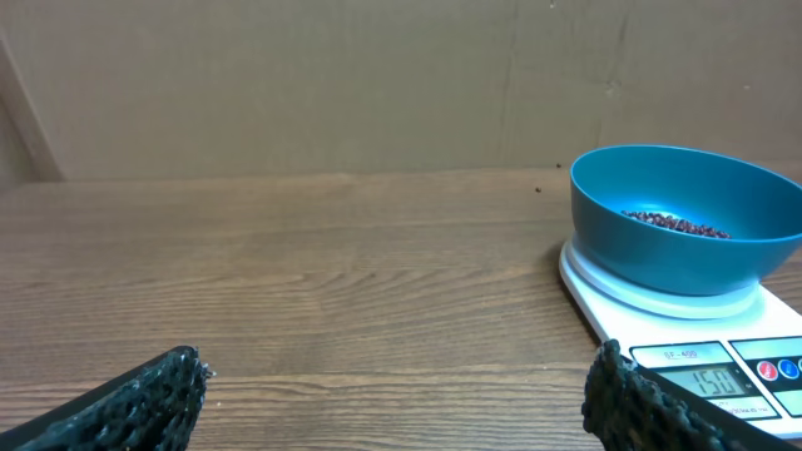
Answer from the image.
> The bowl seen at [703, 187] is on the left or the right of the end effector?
right
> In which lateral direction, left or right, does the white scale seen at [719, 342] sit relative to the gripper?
right
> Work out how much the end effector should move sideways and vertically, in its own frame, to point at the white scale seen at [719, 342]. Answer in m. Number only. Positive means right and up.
(0.225, -0.127)
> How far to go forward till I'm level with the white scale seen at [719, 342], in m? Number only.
0.150
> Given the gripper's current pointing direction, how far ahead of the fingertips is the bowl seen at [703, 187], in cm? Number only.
28.3
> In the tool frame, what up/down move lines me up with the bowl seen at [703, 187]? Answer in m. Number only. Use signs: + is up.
-0.060
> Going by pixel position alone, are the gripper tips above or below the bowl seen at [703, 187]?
below
